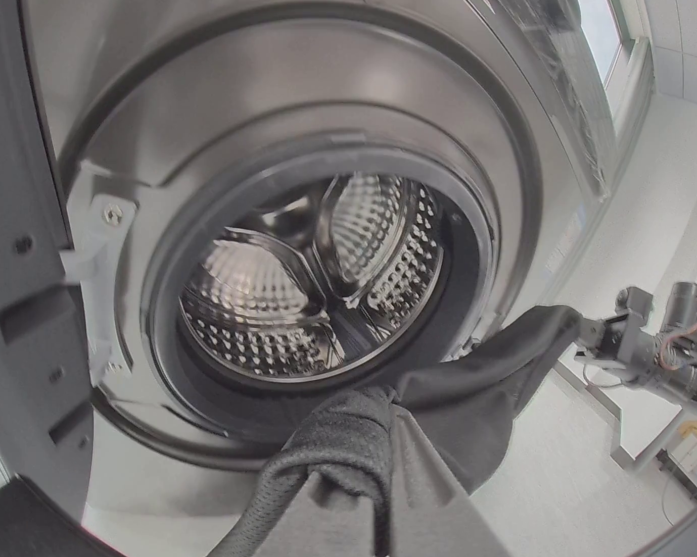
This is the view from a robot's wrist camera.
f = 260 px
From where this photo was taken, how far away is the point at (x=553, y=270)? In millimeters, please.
About 321 millimeters.
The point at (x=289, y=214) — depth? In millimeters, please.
About 436 millimeters.
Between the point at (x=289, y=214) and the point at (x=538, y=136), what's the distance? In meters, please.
About 0.373 meters.
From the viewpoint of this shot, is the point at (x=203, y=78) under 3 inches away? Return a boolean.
False
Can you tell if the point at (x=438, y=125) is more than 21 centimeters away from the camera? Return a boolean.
False
